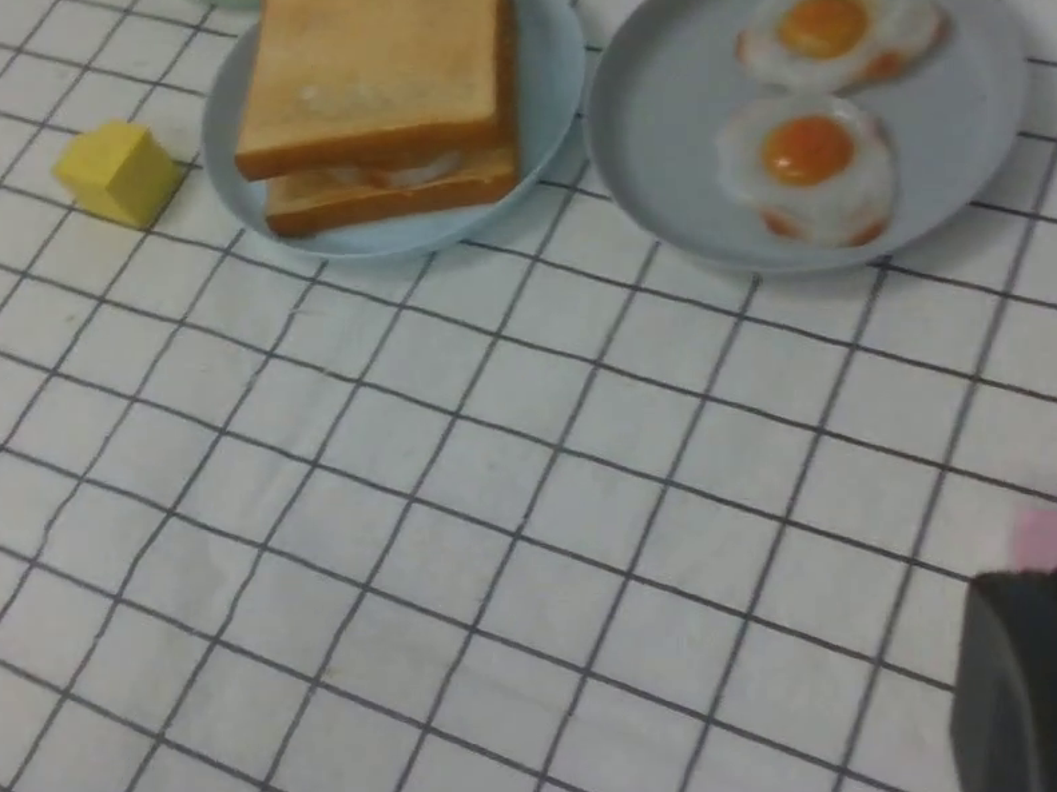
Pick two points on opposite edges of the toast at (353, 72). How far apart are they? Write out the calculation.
True size ≈ 11.9 cm
Opposite edges: (248, 87), (501, 53)
Apparent size = sqrt((501 - 248)^2 + (87 - 53)^2) = 255 px
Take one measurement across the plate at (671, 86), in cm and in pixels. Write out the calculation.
True size ≈ 18.7 cm
Opposite edges: (587, 102), (1022, 102)
Apparent size = 1022 - 587 = 435 px
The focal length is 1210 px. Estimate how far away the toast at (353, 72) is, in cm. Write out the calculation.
Depth = focal length * true size / apparent size = 1210 * 11.9 / 255 = 56.5 cm
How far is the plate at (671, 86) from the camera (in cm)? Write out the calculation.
Depth = focal length * true size / apparent size = 1210 * 18.7 / 435 = 52.0 cm
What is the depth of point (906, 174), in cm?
51.7
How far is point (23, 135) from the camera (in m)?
0.638
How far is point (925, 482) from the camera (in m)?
0.455
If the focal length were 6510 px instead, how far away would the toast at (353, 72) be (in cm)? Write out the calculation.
Depth = focal length * true size / apparent size = 6510 * 11.9 / 255 = 303.8 cm
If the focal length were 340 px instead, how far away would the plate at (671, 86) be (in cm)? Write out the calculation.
Depth = focal length * true size / apparent size = 340 * 18.7 / 435 = 14.6 cm
